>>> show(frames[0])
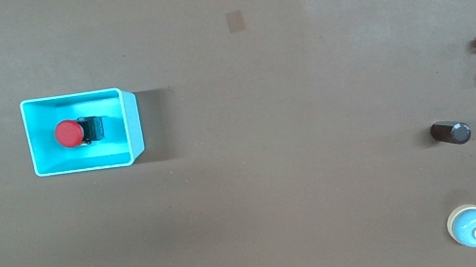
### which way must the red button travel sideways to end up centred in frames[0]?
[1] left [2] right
[2]

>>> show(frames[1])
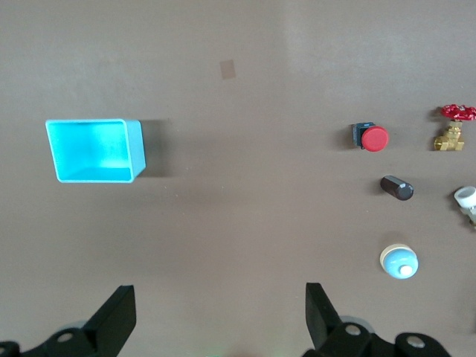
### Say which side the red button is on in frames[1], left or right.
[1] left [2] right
[2]

